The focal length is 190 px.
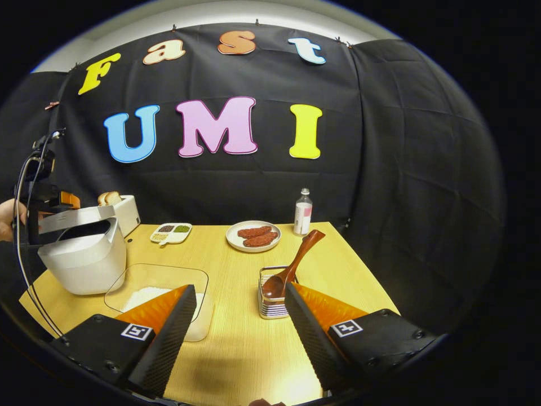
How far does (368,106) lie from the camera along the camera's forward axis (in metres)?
0.79

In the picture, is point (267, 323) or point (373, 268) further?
point (373, 268)

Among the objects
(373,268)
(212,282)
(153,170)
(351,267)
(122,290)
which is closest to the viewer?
(122,290)

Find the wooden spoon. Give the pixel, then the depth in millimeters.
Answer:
[289,272], 338 millimeters

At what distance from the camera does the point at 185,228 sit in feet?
2.26

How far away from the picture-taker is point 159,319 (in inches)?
2.71

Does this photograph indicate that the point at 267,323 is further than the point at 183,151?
No

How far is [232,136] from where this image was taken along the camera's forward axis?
0.74 meters

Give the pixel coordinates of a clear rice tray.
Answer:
(158, 281)

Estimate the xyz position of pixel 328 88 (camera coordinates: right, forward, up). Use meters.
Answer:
(0.358, 0.770, 0.706)

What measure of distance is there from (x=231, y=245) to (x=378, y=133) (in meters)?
0.96

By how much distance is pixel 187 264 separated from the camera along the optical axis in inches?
18.91

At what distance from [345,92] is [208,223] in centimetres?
114.2

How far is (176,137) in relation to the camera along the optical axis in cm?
68.3

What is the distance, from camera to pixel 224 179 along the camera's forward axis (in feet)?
2.63

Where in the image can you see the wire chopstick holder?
(271, 302)

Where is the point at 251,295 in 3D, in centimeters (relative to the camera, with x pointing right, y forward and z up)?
(-3.6, 38.3, -25.3)

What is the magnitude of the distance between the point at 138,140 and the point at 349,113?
111.4 cm

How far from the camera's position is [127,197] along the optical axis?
62.7 cm

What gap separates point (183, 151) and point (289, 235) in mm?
612

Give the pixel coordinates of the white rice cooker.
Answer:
(84, 260)
